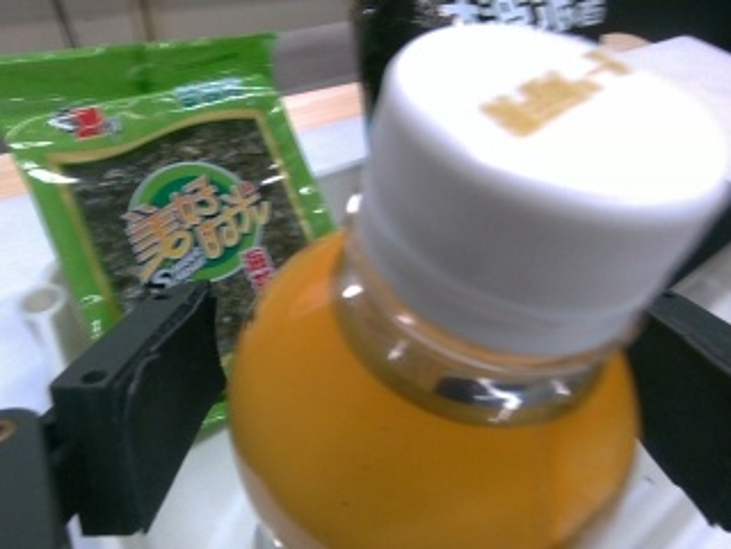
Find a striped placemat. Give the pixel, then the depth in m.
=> can't see any striped placemat
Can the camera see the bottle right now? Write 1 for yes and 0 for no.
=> 1
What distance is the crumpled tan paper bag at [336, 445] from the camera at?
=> not found
